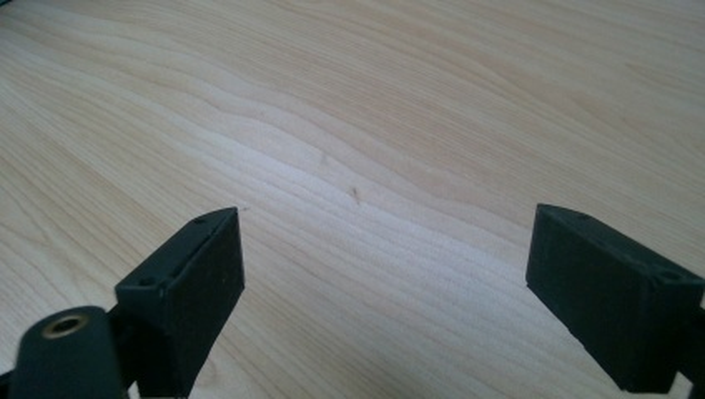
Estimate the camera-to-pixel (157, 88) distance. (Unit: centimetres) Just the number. 22.0
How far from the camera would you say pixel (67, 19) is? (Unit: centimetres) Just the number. 25.4
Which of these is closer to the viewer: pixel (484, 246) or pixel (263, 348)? pixel (263, 348)
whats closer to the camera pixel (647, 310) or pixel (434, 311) pixel (647, 310)
